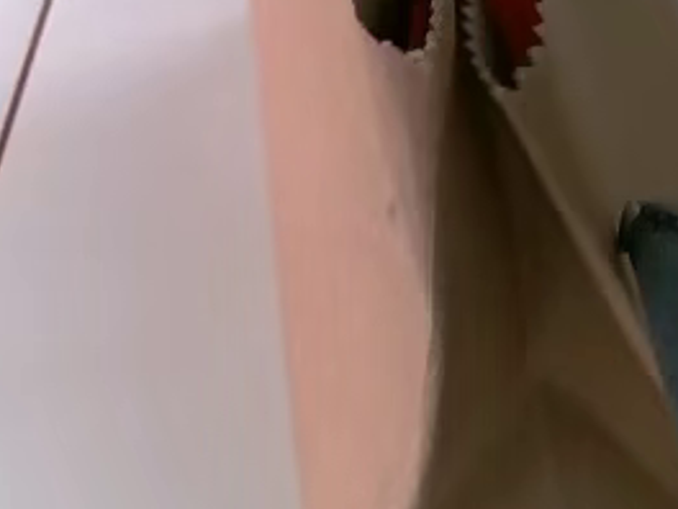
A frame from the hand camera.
further back: the surface at 83,16 or the surface at 648,314: The surface at 83,16
camera range to the surface at 481,60: 4 in
the surface at 14,34 z distance from camera: 12 in
